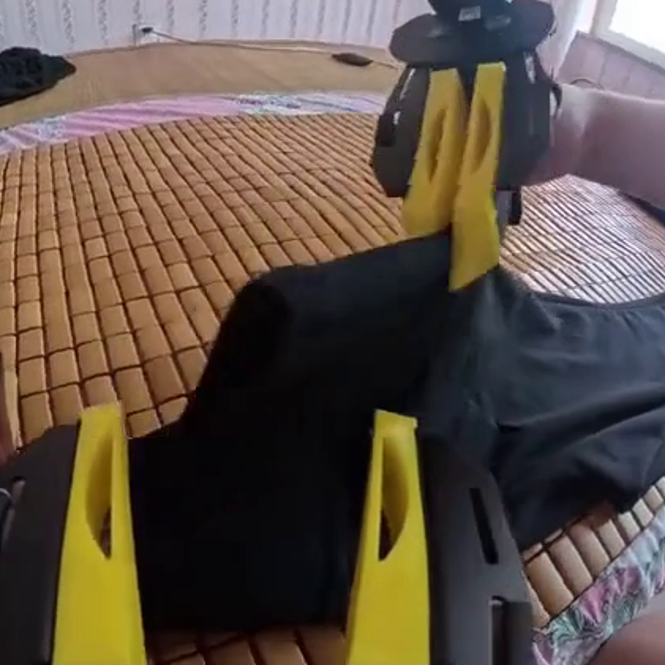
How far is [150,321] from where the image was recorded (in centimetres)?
35.4

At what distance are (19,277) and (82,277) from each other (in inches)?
2.78

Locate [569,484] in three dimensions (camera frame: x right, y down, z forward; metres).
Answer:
(0.184, 0.106, 0.304)

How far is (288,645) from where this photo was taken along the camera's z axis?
196mm

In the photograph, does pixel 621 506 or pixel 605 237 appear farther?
pixel 605 237

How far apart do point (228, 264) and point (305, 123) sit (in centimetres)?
51.1

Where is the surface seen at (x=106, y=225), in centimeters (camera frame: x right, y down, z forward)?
(-24.9, -12.9, 45.7)

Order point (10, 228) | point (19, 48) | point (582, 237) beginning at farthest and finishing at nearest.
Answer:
point (19, 48) → point (582, 237) → point (10, 228)

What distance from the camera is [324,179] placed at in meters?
0.623

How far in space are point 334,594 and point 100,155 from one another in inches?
26.76

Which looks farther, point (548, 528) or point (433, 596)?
point (548, 528)

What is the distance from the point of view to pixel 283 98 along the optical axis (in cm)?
95.3

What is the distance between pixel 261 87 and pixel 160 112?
32.2 centimetres

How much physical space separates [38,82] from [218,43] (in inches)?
31.63

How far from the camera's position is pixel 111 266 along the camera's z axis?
403 mm

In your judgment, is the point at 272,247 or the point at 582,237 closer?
the point at 272,247

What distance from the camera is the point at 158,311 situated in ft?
1.194

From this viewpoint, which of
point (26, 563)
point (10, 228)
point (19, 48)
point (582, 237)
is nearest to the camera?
point (26, 563)

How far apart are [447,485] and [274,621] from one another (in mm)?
167

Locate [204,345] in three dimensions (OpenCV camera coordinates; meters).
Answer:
(-0.101, 0.009, 0.345)

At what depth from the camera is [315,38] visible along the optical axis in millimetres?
1816

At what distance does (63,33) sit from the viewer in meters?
1.283

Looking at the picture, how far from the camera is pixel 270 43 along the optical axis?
5.348 ft
